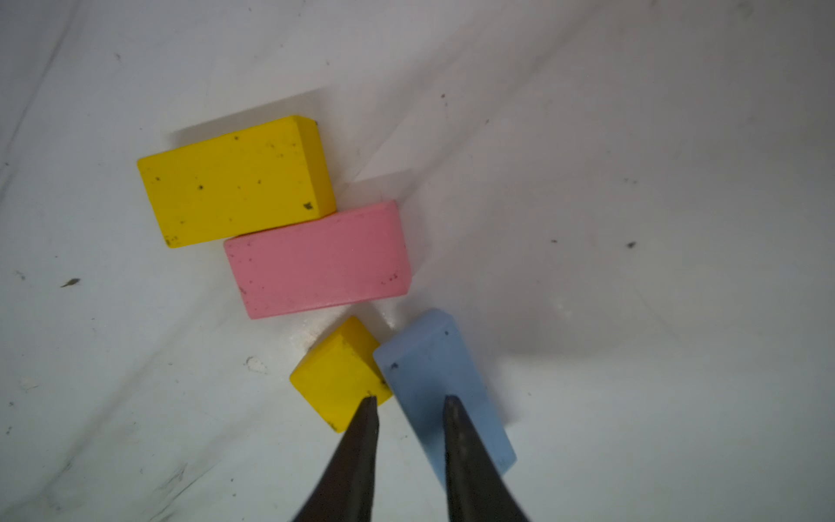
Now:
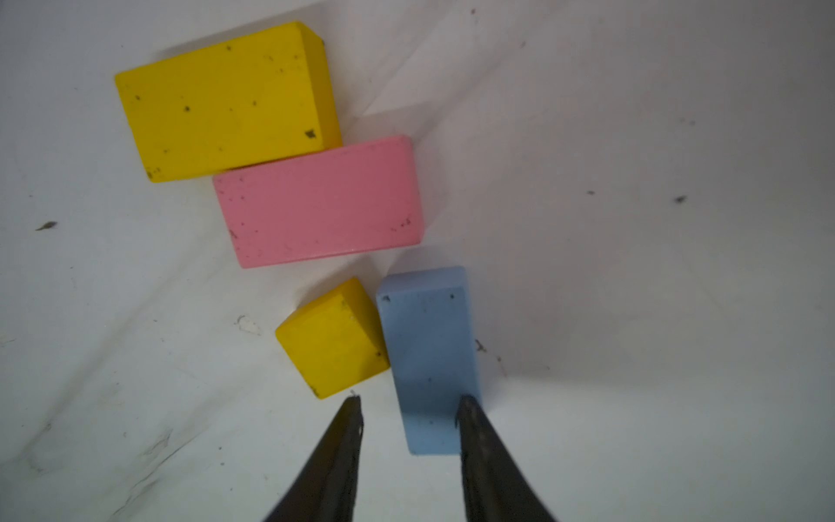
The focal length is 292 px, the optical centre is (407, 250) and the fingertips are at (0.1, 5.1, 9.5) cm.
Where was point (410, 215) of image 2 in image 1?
[397, 271]
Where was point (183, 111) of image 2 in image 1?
[197, 189]
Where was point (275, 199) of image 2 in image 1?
[279, 260]
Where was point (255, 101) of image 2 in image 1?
[260, 180]
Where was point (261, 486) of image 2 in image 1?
[271, 513]
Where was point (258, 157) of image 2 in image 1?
[263, 225]
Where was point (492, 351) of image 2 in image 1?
[481, 380]
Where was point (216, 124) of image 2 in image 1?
[226, 199]
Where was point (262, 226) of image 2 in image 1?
[268, 283]
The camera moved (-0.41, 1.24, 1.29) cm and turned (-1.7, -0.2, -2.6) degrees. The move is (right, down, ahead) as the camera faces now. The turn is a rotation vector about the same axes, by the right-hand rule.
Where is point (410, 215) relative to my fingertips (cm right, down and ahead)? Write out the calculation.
Same point in image 1: (397, 271)
Lens distortion: small, but non-square pixels can throw off triangulation
Estimated depth ≈ 8.3 cm
Right of the camera = (x - centre x) · depth / focal length = (410 - 407) · 8.3 / 292 = 0.1 cm
Down from the camera = (y - centre y) · depth / focal length = (215 - 250) · 8.3 / 292 = -1.0 cm
Offset = (right, down, depth) - fingertips = (0.1, -1.0, 8.3) - (0.1, 5.1, 9.5) = (0.0, -6.1, -1.2) cm
If I closed now, would that point be between the fingertips? no
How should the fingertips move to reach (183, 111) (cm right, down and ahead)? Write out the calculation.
Same point in image 1: (197, 189)
Lens distortion: small, but non-square pixels can throw off triangulation
Estimated depth ≈ 8.5 cm
Right of the camera ≈ -6.6 cm
Down from the camera ≈ -3.8 cm
Offset = (right, down, depth) - fingertips = (-6.6, -3.8, 8.5) - (0.1, 5.1, 9.5) = (-6.7, -8.9, -1.0) cm
If I closed now, would that point be between the fingertips? no
